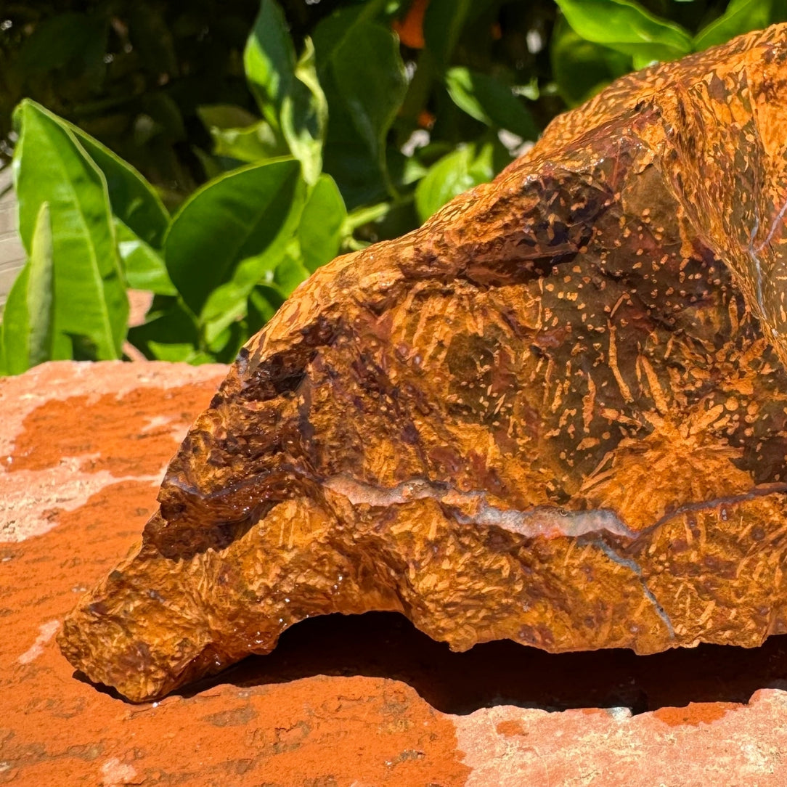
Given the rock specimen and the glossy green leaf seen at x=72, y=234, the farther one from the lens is the glossy green leaf.
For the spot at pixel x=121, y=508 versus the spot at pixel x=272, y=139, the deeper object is the spot at pixel x=272, y=139.
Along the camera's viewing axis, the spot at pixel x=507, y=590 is 28.2 cm out.
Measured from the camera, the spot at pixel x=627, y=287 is 26.9 cm away.
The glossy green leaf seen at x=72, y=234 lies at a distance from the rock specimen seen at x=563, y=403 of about 17.7 cm.
